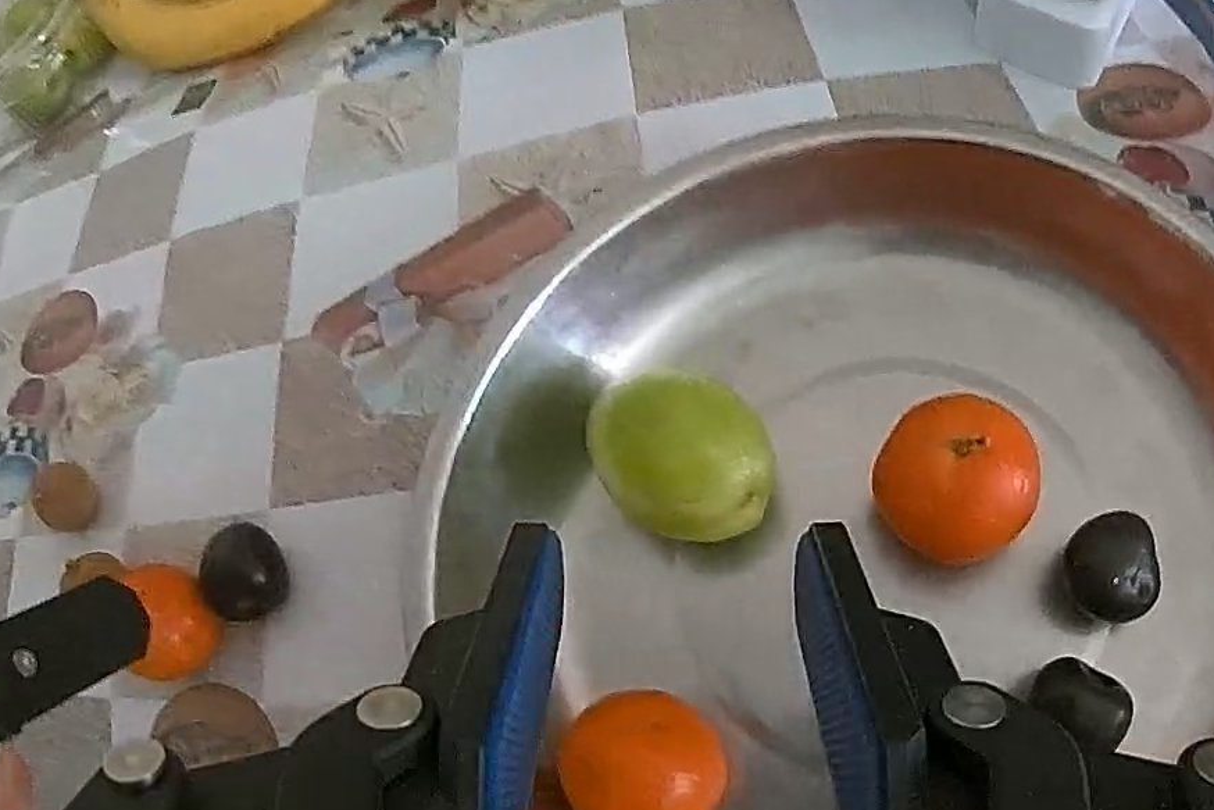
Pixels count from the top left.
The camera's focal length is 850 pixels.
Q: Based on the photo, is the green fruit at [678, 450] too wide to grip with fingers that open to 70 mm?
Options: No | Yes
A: No
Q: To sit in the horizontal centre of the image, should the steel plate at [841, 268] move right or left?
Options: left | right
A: left
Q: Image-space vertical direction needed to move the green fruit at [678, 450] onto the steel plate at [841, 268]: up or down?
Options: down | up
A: up
